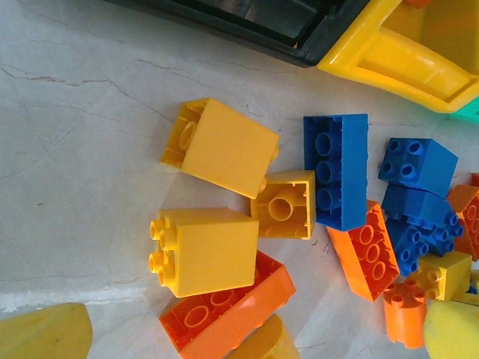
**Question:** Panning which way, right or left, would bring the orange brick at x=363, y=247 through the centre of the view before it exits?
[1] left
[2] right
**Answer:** 2

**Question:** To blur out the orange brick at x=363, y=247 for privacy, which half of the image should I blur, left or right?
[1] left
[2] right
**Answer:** 2

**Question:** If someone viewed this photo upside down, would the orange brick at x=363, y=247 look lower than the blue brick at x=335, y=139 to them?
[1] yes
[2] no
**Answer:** 2

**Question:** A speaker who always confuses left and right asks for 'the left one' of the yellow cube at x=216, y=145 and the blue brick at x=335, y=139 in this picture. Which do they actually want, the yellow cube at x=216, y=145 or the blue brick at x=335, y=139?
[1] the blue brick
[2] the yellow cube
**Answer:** 1

